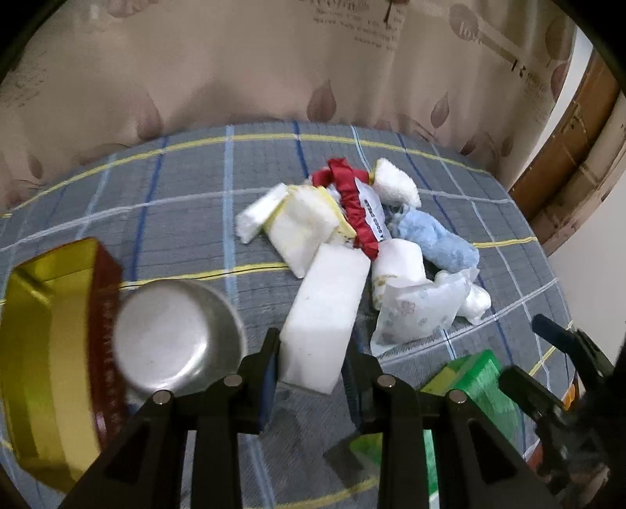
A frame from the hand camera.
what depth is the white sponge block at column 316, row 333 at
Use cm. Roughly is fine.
9 centimetres

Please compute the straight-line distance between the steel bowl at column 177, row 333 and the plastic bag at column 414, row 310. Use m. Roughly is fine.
0.17 metres

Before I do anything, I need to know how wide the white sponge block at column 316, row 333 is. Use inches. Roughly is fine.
1 inch

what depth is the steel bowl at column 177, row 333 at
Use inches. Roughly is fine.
6 inches

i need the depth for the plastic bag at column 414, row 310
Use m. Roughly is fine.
0.16 metres

